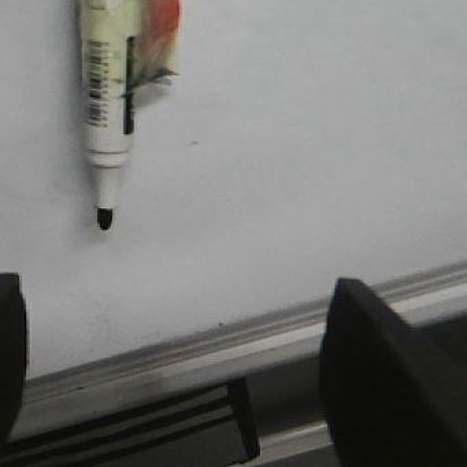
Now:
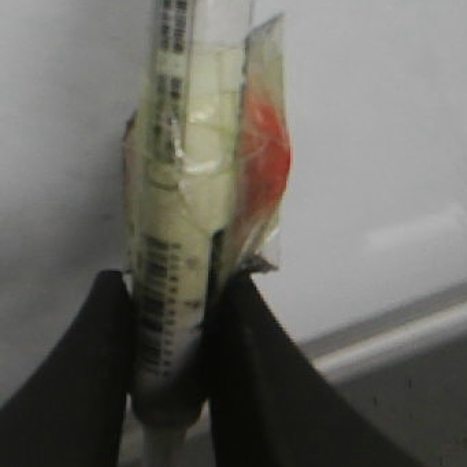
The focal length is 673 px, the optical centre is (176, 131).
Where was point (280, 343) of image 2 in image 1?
on the gripper
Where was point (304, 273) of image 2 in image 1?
[337, 216]
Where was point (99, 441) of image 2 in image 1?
on the gripper
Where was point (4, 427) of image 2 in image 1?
on the gripper
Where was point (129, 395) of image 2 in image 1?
on the gripper
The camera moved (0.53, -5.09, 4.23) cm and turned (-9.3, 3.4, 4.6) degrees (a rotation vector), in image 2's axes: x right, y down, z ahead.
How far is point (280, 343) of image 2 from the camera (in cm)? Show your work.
Same point in image 1: it moves with the camera, so can't triangulate
Depth ≈ 9.0 cm
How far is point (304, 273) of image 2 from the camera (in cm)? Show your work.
Same point in image 1: (337, 216)
Lens distortion: small
Without the rotation = (337, 216) rotated by (9.3, -3.4, -4.6) degrees = (296, 95)
Shift in y = 95 - 273 = -178 px
Pixels from centre = 95 - 131 = -36 px
Depth = (focal length * move down - pixels from centre * move ahead) / shift = (673 * (-5.09) - (-36) * 4.23) / (-178) = (-3425.57 - (-152.28)) / (-178) = -3273.29 / (-178) = 18.4 cm
